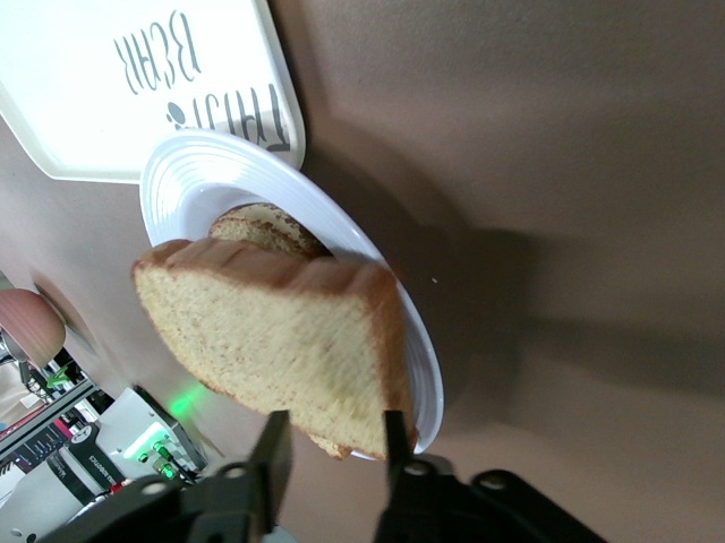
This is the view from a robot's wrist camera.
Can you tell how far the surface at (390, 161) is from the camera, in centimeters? 17.9cm
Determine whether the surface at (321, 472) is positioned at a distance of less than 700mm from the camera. Yep
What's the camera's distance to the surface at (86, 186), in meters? 0.404m
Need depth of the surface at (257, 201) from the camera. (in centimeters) 22.4cm
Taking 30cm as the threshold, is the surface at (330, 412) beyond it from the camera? Nope
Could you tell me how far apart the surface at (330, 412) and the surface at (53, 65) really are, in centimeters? 31.1cm
